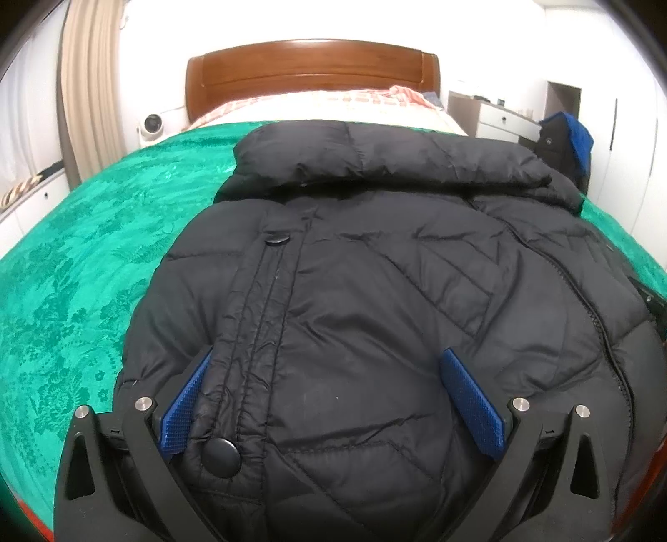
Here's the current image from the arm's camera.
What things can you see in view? I can see a dark puffer jacket, a bed with a green cover and a wooden headboard, a beige curtain, white cabinets, and my gripper's fingers with blue pads.
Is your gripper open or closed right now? The gripper is open, with a wide gap between its two fingers.
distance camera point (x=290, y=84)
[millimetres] about 1409 mm
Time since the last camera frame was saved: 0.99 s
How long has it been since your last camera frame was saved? It has been 0.99 s since the last camera frame was saved.
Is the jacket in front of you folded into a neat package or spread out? It is spread out rather than folded into a neat package.
